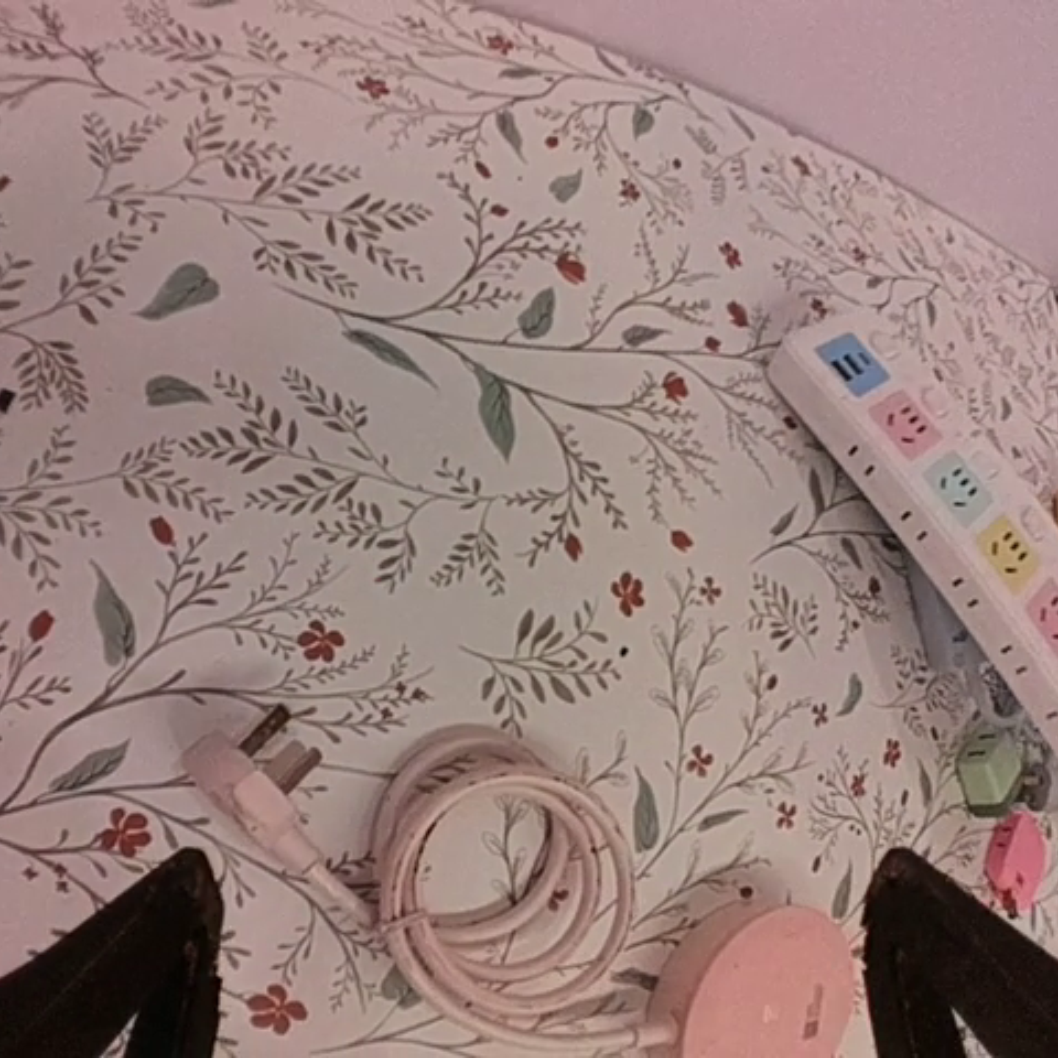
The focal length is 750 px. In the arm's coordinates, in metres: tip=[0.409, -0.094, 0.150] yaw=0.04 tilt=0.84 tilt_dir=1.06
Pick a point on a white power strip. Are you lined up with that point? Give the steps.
White power strip: pixel (933, 474)
Going straight down, the gripper lands at: (301, 788)
Offset right in the picture ≈ 0.282 m
Offset up in the picture ≈ 0.135 m
Picture right, in the arm's axes = (cos(yaw), sin(yaw)) = (cos(0.04), sin(0.04)) = (0.999, 0.040)
Picture up, in the arm's axes = (-sin(yaw), cos(yaw)) = (-0.040, 0.999)
Move = offset right × picture right + offset up × picture up = 0.282 × (0.999, 0.040) + 0.135 × (-0.040, 0.999) = (0.276, 0.146) m
Target = tip + move = (0.409, -0.094) + (0.276, 0.146) = (0.685, 0.052) m
Length of the move = √(0.276² + 0.146²) = 0.312 m
Lined up (within 0.02 m)? 0.312 ≥ 0.02, so no
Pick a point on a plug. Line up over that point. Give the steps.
Plug: pixel (247, 792)
Going straight down, the gripper lands at: (301, 788)
Offset right in the picture ≈ -0.020 m
Offset up in the picture ≈ 0.001 m
Picture right, in the arm's axes = (cos(yaw), sin(yaw)) = (cos(0.04), sin(0.04)) = (0.999, 0.040)
Picture up, in the arm's axes = (-sin(yaw), cos(yaw)) = (-0.040, 0.999)
Move = offset right × picture right + offset up × picture up = -0.020 × (0.999, 0.040) + 0.001 × (-0.040, 0.999) = (-0.020, 0.000) m
Target = tip + move = (0.409, -0.094) + (-0.020, 0.000) = (0.389, -0.094) m
Length of the move = √((-0.020)² + 0.000²) = 0.02000 m
Lined up before moving (within 0.02 m)? 0.02000 ≥ 0.02, so no
